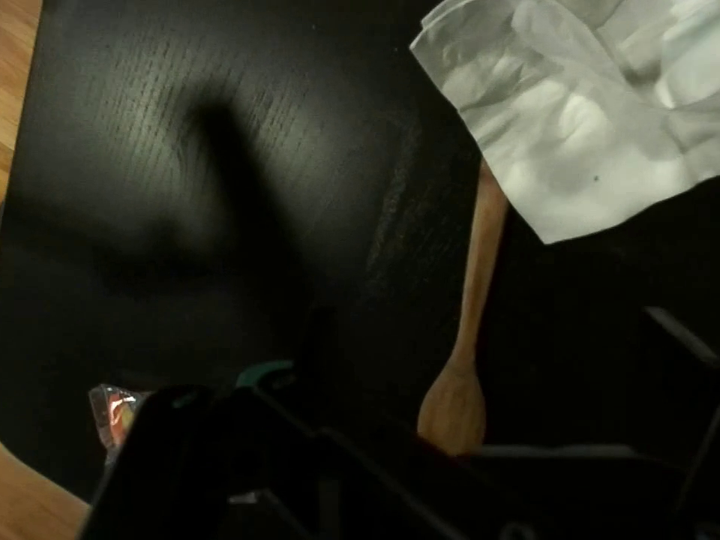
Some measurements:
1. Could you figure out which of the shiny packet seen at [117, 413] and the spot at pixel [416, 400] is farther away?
the shiny packet seen at [117, 413]
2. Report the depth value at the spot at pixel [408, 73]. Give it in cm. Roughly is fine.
about 31 centimetres
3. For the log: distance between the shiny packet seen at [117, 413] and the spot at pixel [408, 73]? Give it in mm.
about 367 millimetres
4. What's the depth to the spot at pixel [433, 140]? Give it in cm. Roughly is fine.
about 32 centimetres
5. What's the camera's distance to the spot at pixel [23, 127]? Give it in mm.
about 397 millimetres
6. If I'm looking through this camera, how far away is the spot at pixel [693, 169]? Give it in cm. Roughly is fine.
about 28 centimetres
